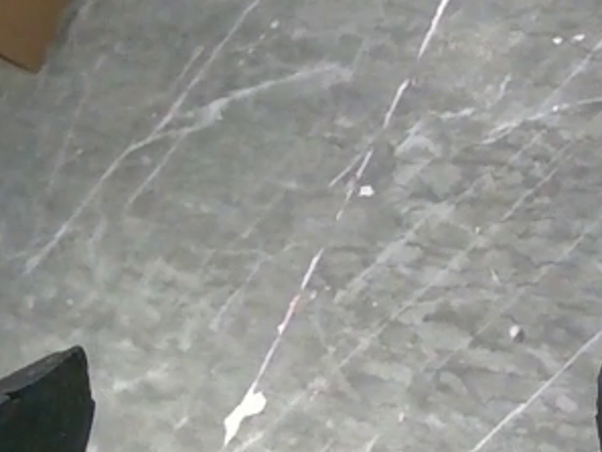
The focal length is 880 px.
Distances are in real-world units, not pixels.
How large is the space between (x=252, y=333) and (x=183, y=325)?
0.05 meters

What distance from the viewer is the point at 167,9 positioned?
576mm

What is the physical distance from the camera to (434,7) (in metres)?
0.47

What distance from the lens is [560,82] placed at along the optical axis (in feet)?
1.37

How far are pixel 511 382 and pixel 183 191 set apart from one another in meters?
0.23

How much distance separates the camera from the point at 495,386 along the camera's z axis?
15.60 inches

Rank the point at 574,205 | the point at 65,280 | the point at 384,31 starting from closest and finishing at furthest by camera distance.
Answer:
1. the point at 574,205
2. the point at 384,31
3. the point at 65,280

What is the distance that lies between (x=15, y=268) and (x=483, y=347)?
1.075ft

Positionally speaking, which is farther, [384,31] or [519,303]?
[384,31]

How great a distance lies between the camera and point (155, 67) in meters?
0.57

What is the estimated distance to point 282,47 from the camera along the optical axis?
1.695 ft

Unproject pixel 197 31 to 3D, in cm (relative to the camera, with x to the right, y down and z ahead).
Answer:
(-6.2, -11.9, 55.6)

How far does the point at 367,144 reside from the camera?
468 millimetres

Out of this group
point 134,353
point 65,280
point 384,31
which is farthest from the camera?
point 65,280

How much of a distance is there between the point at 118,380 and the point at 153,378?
0.03 meters

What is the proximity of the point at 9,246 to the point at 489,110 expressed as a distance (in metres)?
0.34

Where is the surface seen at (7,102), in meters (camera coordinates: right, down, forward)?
(-0.203, -0.085, 0.637)

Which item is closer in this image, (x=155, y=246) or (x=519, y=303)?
(x=519, y=303)

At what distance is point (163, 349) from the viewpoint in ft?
1.66

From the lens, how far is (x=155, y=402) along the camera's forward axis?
1.634ft

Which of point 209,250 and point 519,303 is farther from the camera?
point 209,250

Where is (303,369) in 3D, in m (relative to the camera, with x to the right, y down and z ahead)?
(0.002, 0.074, 0.452)

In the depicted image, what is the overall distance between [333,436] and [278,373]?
0.05m
